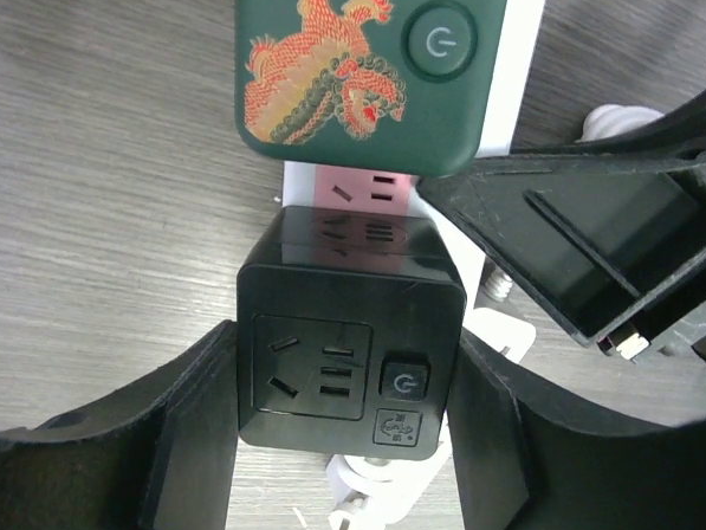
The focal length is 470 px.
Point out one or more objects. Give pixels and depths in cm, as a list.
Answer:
- white power strip [522, 56]: 15.4 cm
- black cube adapter [330, 296]: 11.5 cm

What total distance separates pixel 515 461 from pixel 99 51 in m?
0.187

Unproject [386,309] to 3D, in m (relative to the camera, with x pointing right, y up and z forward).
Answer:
(0.008, -0.011, 0.115)

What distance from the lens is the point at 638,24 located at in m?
0.212

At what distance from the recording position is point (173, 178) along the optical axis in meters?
0.195

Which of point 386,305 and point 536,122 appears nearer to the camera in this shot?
point 386,305

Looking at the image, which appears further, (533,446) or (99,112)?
(99,112)

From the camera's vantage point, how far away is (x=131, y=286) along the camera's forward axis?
8.37 inches

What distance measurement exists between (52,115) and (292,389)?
0.142m

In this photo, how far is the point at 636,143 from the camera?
0.168 m

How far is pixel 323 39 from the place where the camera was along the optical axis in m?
0.101

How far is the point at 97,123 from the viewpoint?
0.180 metres

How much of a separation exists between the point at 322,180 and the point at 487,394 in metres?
0.099

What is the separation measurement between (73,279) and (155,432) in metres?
0.162

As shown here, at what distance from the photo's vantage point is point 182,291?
22.0cm

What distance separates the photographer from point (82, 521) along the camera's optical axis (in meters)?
0.058

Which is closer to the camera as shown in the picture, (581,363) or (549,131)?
(549,131)

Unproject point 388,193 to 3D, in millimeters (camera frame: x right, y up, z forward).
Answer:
(13, 25, 166)
